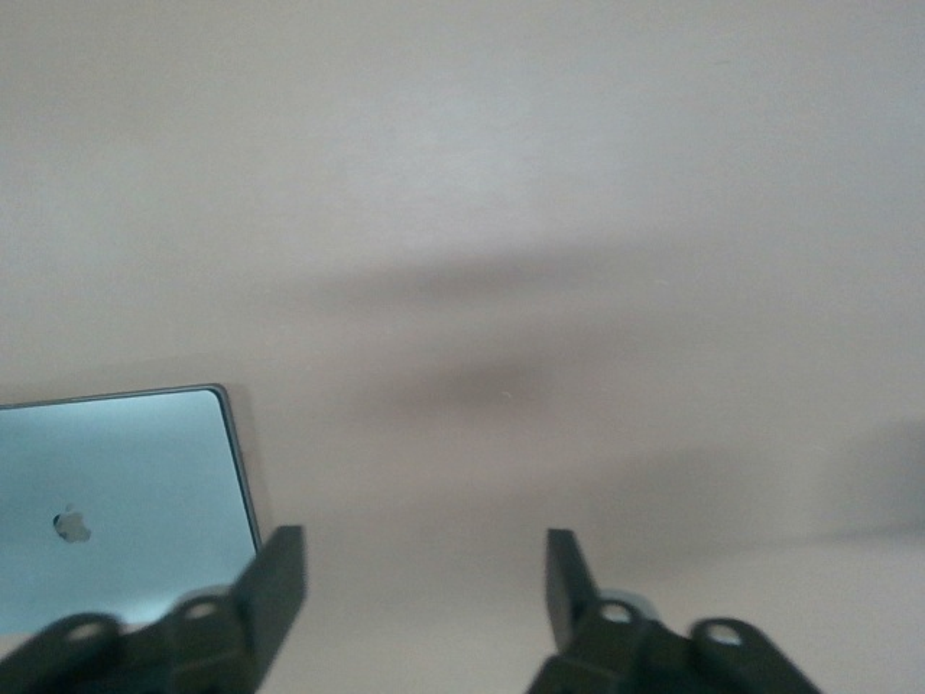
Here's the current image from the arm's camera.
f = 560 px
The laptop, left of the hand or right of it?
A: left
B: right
A: left
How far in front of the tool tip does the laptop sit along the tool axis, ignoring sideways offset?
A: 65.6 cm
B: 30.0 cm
B: 30.0 cm
